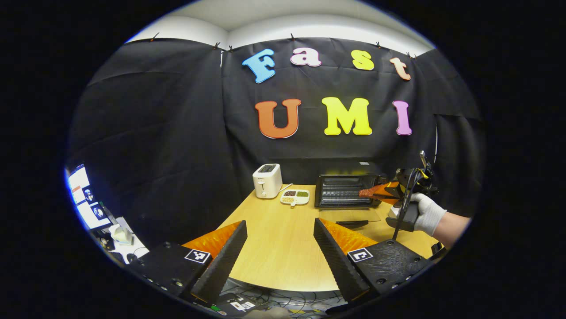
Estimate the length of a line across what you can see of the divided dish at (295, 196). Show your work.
Real size ≈ 14.8 cm
Edges: (281, 197), (309, 197)
Size in the image = 309 − 281 = 28 px
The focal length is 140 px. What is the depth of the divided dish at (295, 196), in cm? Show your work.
Depth = focal length × real size / size in the image = 140 × 14.8 / 28 = 74.0 cm
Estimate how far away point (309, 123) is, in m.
0.862
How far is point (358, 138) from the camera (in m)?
0.811
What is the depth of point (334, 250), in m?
0.081
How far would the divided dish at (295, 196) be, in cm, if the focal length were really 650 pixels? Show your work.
Depth = focal length × real size / size in the image = 650 × 14.8 / 28 = 343.6 cm
